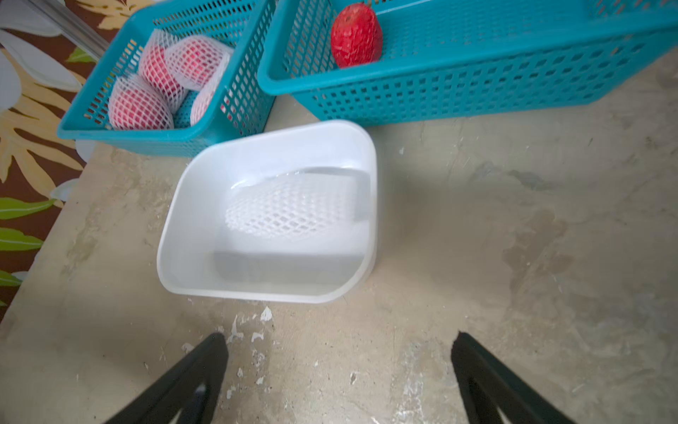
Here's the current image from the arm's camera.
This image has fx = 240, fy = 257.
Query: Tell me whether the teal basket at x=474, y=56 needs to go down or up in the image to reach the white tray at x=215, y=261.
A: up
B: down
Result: B
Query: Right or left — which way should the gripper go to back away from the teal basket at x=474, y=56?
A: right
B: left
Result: B
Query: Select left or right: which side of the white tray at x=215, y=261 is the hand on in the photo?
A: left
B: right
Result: B
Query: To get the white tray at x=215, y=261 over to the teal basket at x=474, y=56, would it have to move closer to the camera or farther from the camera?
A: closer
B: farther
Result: A
